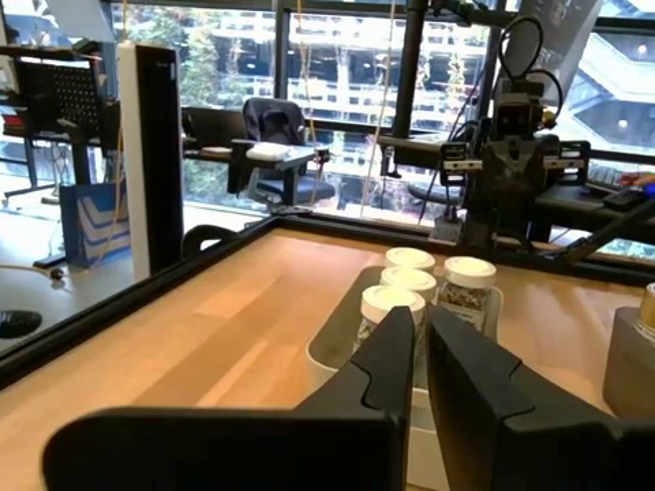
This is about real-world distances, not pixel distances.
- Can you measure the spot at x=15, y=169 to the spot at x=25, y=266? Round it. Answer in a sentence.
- Measured point to point, the spot at x=15, y=169 and the spot at x=25, y=266 are 1.6 meters apart.
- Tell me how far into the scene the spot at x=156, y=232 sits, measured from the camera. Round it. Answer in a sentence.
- The spot at x=156, y=232 lies at roughly 1.5 meters from the camera.
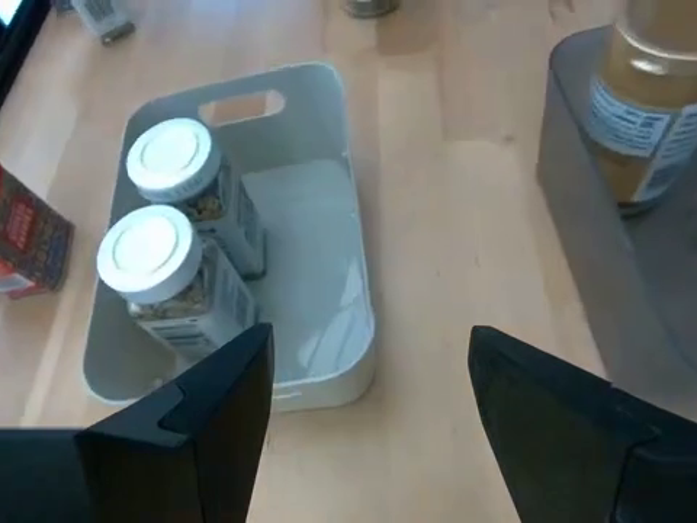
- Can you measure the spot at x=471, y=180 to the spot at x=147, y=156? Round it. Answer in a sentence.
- Measured point to point, the spot at x=471, y=180 and the spot at x=147, y=156 are 0.2 meters apart.
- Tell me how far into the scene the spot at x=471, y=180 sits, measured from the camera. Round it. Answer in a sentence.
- The spot at x=471, y=180 lies at roughly 0.3 meters from the camera.
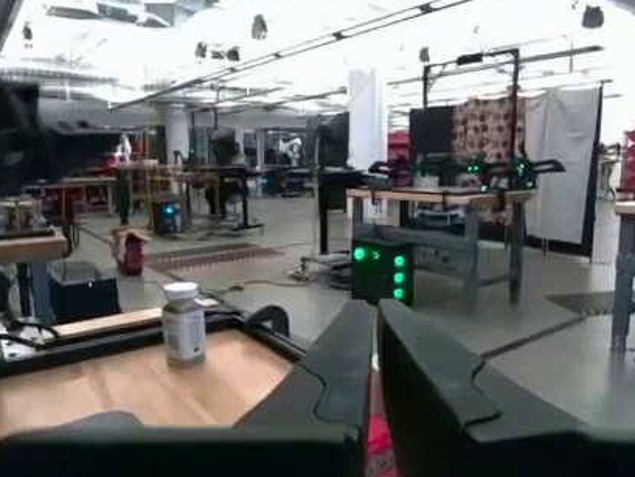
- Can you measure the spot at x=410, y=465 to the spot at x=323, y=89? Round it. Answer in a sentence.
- Measured point to point, the spot at x=410, y=465 and the spot at x=323, y=89 are 6.4 meters apart.
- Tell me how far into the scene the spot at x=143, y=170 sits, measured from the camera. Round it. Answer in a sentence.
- The spot at x=143, y=170 lies at roughly 6.0 meters from the camera.
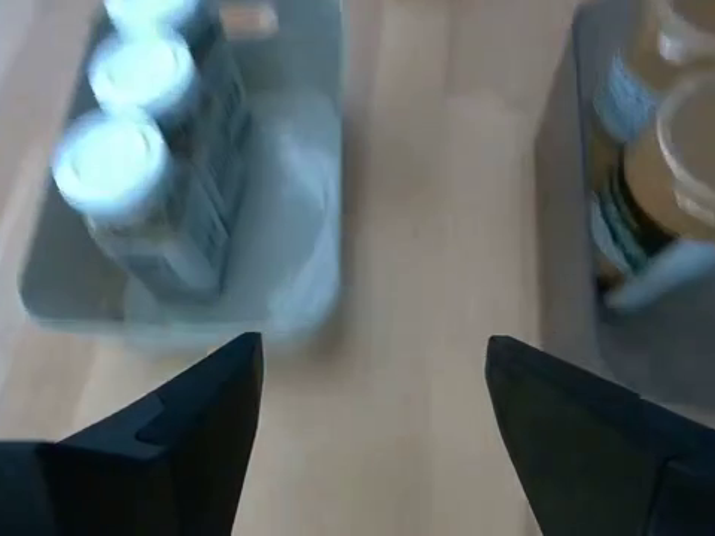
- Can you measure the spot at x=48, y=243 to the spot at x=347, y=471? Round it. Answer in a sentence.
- Measured point to point, the spot at x=48, y=243 and the spot at x=347, y=471 are 0.2 meters apart.
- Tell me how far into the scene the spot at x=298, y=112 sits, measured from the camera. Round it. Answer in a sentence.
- The spot at x=298, y=112 lies at roughly 0.3 meters from the camera.
